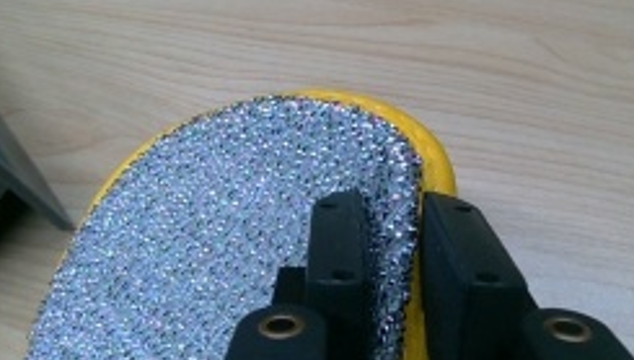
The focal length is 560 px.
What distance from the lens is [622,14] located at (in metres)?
0.23

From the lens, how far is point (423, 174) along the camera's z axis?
0.12 meters

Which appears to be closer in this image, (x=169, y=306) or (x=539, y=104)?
(x=169, y=306)

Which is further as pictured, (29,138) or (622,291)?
(29,138)

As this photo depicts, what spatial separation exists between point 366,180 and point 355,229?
0.03 meters

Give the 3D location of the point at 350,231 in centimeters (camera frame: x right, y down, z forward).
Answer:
(0.6, 0.9, 9.2)

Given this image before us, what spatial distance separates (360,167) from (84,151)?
156 mm

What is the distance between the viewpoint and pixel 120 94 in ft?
0.84

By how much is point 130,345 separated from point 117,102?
0.16m

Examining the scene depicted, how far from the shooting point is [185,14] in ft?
0.91

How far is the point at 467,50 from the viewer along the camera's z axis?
236 millimetres

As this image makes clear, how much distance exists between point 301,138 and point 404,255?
52 millimetres

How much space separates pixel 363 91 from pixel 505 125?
0.06 m

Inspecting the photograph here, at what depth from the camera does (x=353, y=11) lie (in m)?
0.26

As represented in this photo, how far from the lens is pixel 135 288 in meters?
0.13

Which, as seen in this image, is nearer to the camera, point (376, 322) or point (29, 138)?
point (376, 322)

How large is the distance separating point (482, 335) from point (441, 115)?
0.15 m

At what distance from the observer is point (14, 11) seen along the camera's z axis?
0.992ft

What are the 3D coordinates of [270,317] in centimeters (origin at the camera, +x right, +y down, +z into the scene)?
(-0.6, 1.8, 7.4)

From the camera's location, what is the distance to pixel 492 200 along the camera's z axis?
196 millimetres

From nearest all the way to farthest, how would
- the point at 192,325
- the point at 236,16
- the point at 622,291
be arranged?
the point at 192,325
the point at 622,291
the point at 236,16

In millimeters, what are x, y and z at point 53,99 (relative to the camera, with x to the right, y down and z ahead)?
(-118, -36, 261)

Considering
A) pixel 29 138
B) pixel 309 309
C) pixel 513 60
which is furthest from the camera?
pixel 29 138
